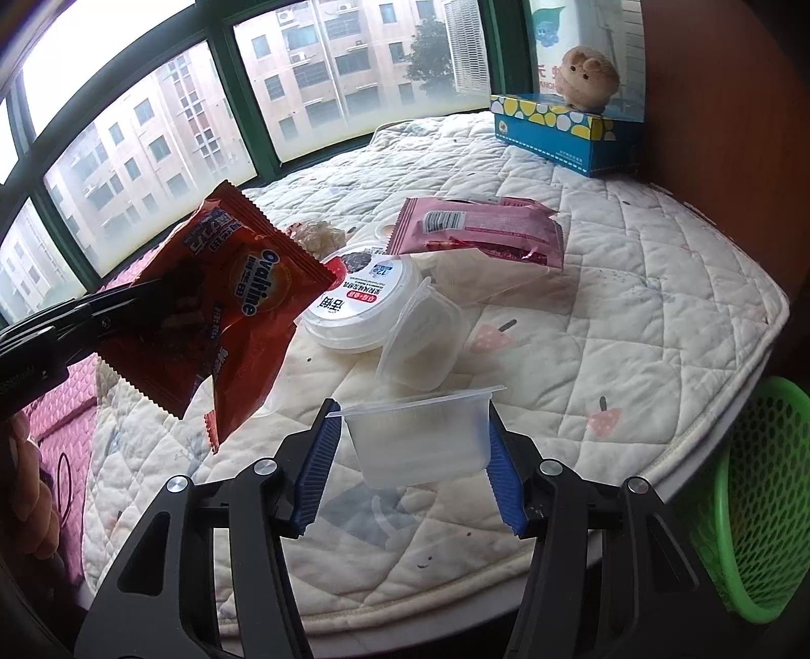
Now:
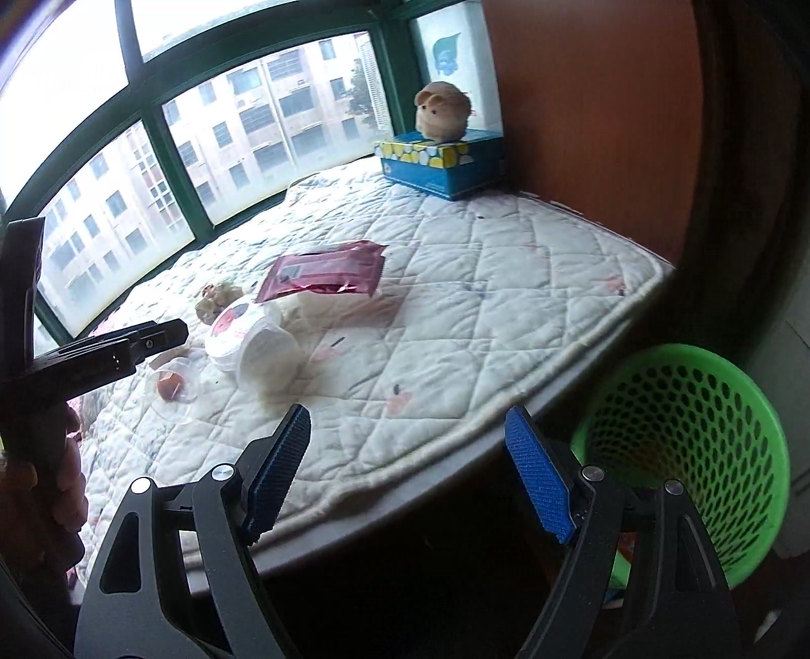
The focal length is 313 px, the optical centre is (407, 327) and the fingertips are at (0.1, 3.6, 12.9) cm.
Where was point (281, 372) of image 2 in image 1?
[438, 360]
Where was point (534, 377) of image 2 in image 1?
[720, 401]
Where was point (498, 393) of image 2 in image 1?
[699, 417]
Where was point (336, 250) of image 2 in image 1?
[499, 203]
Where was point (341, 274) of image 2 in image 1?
[526, 237]
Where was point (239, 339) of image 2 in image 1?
[366, 303]
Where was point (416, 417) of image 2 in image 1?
[627, 442]
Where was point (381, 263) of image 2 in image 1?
[560, 233]
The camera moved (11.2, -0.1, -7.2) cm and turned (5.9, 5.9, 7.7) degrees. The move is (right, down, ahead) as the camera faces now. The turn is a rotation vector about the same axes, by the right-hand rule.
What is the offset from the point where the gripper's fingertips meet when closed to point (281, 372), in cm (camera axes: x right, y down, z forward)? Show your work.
Match in image 1: (438, 360)
Lens distortion: too large to triangulate
Estimated depth ~ 26.0 cm
Right of the camera ~ -11.3 cm
Down from the camera ~ 4.0 cm
Offset = (right, down, depth) - fingertips = (-11.3, 4.0, 26.0) - (0.1, 3.6, 12.9) = (-11.4, 0.4, 13.1) cm
Would closing now pinch that exact spot? no
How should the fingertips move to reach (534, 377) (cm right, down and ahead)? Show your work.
Match in image 1: (720, 401)
Lens distortion: too large to triangulate
Estimated depth ~ 21.2 cm
Right of the camera ~ 9.2 cm
Down from the camera ~ 3.7 cm
Offset = (right, down, depth) - fingertips = (9.2, 3.7, 21.2) - (0.1, 3.6, 12.9) = (9.1, 0.1, 8.3) cm
Would closing now pinch that exact spot? no
